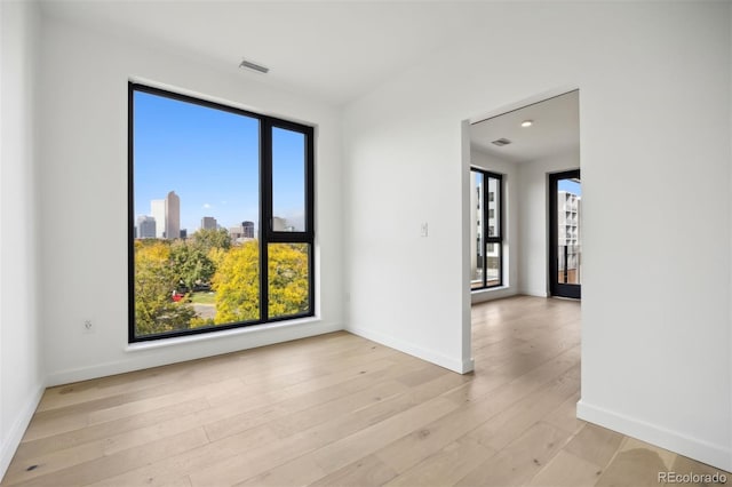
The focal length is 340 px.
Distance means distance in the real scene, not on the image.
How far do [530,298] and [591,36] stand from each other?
16.4ft

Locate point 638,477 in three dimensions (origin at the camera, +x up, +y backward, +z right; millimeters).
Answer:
(-1012, -1485, 1180)

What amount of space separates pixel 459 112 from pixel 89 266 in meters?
3.04

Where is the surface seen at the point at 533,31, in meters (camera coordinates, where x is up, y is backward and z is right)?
(1.37, -2.22, 1.08)

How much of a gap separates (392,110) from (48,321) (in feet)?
10.5

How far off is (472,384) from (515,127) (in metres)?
3.65

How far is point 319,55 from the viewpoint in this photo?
2904mm

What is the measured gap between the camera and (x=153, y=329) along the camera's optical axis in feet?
9.81

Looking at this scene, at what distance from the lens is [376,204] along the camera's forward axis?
11.6ft

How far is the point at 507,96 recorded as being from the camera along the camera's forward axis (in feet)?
7.80

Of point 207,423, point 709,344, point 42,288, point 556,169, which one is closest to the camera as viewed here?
point 709,344

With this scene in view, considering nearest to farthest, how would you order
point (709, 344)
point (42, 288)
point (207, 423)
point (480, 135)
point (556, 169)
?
point (709, 344), point (207, 423), point (42, 288), point (480, 135), point (556, 169)

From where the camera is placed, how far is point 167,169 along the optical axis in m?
3.07

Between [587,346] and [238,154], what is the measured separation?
10.9 feet

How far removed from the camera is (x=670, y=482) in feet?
4.75

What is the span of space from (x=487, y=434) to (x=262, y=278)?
8.21 feet

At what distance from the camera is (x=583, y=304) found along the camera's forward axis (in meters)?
2.00

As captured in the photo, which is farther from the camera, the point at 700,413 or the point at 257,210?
the point at 257,210

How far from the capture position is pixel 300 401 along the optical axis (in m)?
2.21

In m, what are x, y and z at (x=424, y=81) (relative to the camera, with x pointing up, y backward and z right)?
(1.39, -2.96, 0.51)

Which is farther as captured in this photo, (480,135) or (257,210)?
(480,135)

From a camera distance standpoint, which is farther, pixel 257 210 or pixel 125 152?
pixel 257 210

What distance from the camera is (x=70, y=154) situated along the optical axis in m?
2.49
